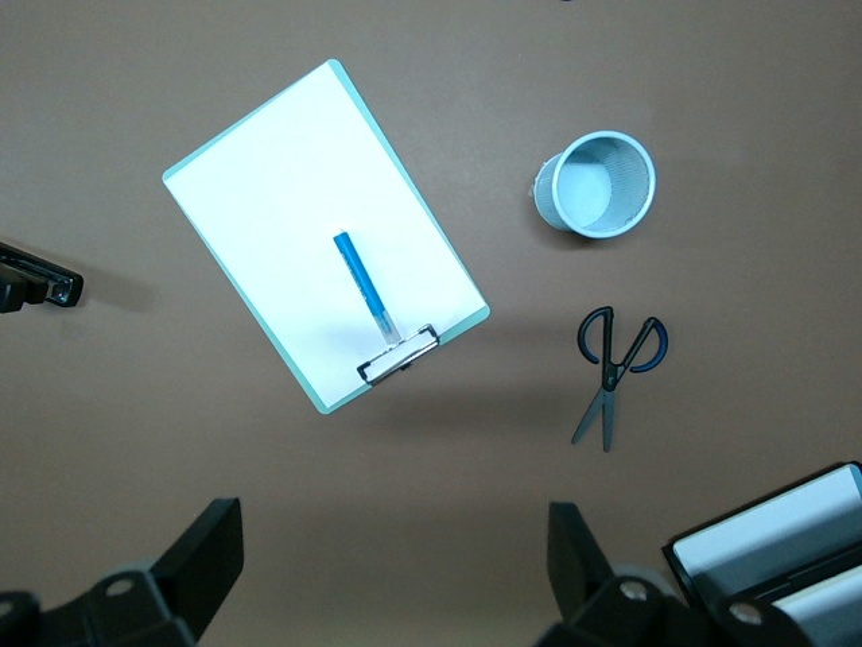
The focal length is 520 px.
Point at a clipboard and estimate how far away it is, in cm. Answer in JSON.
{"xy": [303, 171], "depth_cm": 54.2}
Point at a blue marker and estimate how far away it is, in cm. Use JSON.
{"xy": [342, 241], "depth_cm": 53.9}
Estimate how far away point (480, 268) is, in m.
0.559
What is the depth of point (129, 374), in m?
0.582
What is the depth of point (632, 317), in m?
0.565
